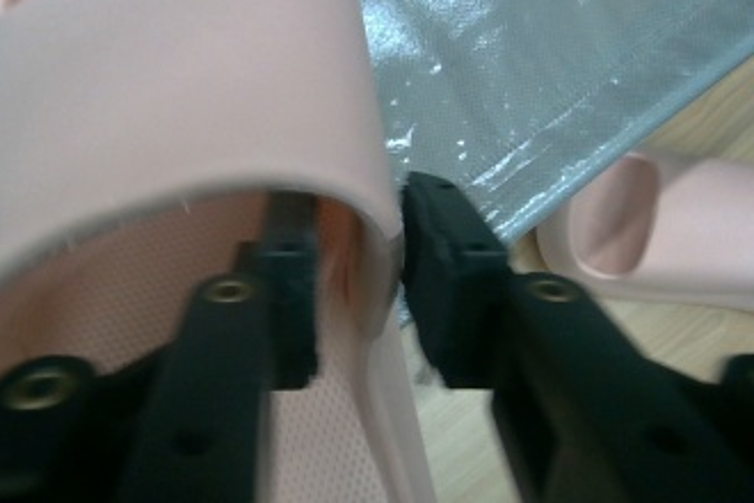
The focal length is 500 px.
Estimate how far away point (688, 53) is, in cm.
16.5
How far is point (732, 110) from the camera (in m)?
0.376
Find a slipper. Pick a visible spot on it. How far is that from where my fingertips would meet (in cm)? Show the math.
Where the fingertips would meet: pixel (348, 207), depth ≈ 10.8 cm
Slipper: pixel (684, 229), depth ≈ 29.6 cm
Forward = object depth - fingertip depth = 29.6 - 10.8 = 18.8 cm
Right of the fingertips ≈ 21.0 cm
Down from the fingertips ≈ 0.5 cm
Distance = √(forward² + right² + down²) = √(18.8² + 21.0² + 0.5²) = 28.2 cm
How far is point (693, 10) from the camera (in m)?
0.170
